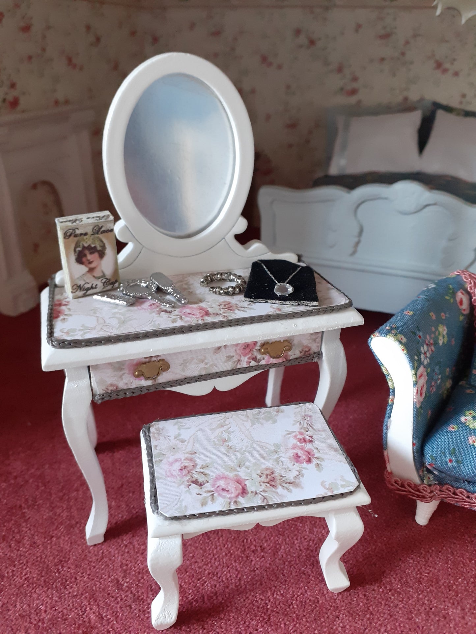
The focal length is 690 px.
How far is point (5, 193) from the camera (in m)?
0.275
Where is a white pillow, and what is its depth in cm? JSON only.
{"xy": [377, 144], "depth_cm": 28.4}
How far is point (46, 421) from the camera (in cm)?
22.3
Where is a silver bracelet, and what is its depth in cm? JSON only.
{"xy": [225, 288], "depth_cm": 17.2}
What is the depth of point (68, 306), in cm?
16.5
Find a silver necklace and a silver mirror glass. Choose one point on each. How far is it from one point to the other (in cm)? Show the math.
Silver necklace: at (282, 285), depth ≈ 17.0 cm
Silver mirror glass: at (180, 155), depth ≈ 17.2 cm
Offset in the image plane ≈ 4.1 cm
Depth offset = 17.2 - 17.0 = 0.2 cm
Distance = √(offset in the image plane² + depth offset²) = √(4.1² + 0.2²) = 4.1 cm
